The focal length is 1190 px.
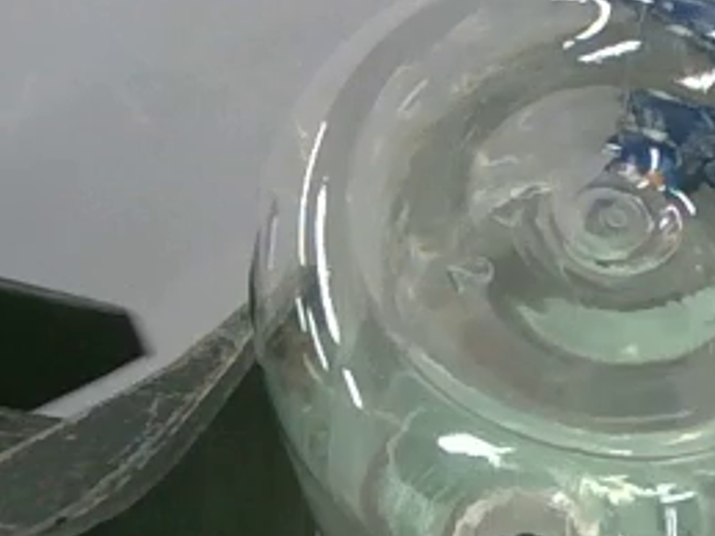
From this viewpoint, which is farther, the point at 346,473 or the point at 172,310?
the point at 172,310

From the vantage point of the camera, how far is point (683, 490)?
107 mm

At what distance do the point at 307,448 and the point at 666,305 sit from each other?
36 millimetres

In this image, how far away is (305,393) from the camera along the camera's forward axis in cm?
11.4

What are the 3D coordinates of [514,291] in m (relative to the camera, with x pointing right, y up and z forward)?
(0.015, -0.002, 0.114)

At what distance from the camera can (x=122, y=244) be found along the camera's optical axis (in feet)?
2.245

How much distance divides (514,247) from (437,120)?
0.015 meters

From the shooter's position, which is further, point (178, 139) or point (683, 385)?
point (178, 139)

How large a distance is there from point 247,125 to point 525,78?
58.3 centimetres

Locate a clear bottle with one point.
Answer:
(600,238)

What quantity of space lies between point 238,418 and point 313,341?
0.033 ft

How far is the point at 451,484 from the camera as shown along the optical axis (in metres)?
0.109

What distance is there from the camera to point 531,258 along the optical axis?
0.114 meters

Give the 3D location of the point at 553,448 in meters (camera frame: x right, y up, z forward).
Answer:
(0.018, -0.016, 0.108)

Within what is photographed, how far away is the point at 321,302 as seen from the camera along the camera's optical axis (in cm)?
11.4

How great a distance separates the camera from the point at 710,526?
0.106 metres

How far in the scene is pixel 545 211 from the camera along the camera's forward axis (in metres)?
0.115
